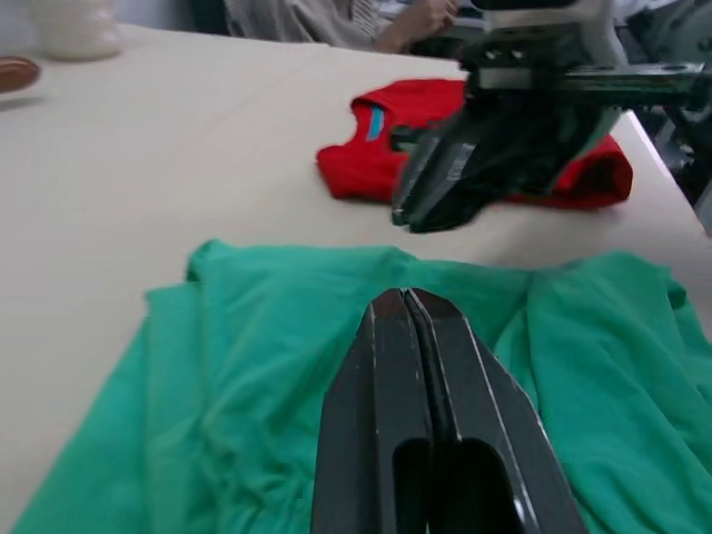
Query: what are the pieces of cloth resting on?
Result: they're resting on a light-coloured table.
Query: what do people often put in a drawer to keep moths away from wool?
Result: cedar or lavender
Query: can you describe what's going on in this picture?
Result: two dark robot grippers are over a pale tabletop with a green cloth in front and a folded red cloth behind it. part of a person is visible in the background, and a whitish container sits near the top left corner.
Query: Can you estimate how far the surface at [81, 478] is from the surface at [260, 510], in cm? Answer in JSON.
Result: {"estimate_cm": 7.1}
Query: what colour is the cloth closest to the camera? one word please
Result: green
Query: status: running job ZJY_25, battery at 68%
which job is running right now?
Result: the job running right now is ZJY_25.
